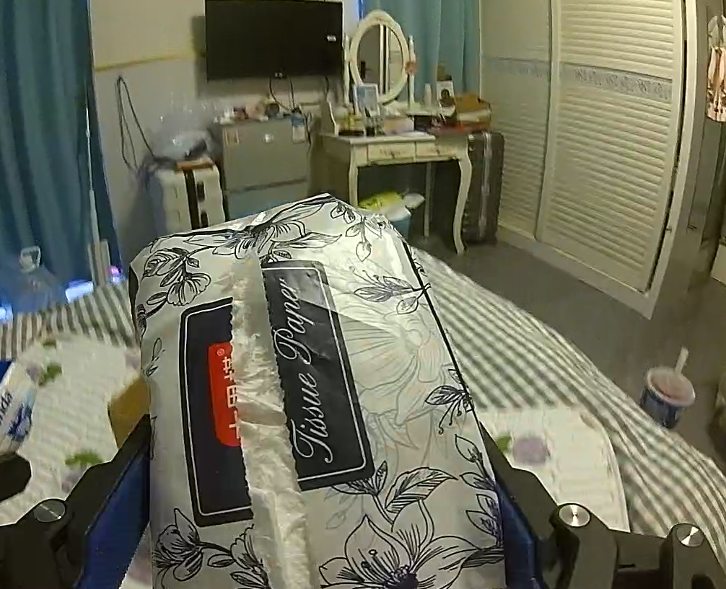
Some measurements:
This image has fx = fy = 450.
Point to a floral tissue pack.
Answer:
(314,426)
